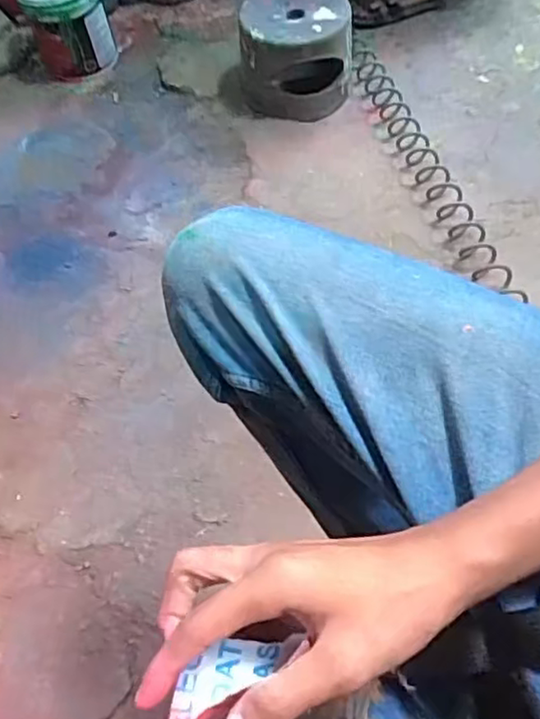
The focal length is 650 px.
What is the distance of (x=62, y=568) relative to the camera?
95.9 cm

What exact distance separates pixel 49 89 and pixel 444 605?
159.7 centimetres

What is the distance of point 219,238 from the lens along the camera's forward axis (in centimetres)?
40.9

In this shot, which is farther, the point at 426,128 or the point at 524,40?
the point at 524,40

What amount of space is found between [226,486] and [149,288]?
1.365ft

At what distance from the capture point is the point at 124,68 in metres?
1.58

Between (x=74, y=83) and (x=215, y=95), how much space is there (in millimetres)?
351

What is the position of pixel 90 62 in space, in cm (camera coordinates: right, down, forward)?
(-43.8, -72.2, 155.3)

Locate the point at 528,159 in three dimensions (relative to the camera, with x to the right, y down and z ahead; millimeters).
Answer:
(532, -413, 1317)

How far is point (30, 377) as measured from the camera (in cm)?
111.5

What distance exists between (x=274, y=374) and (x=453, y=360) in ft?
0.35

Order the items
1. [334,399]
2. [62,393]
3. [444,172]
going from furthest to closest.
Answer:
1. [444,172]
2. [62,393]
3. [334,399]

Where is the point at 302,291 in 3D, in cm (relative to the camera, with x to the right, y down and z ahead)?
(1.9, -4.1, 38.5)

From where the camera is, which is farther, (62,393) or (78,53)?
(78,53)

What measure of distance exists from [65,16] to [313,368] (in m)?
1.40

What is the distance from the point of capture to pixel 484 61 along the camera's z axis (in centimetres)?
150.5

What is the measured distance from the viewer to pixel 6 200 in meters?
1.37

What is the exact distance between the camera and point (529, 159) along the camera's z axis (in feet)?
4.31

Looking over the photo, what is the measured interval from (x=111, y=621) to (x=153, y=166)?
94.0 centimetres

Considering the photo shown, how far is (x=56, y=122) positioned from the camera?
148.0 centimetres

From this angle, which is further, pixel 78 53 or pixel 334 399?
pixel 78 53

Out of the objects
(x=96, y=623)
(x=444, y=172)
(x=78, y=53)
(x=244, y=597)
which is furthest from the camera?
(x=78, y=53)

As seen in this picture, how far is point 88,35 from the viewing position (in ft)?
4.98
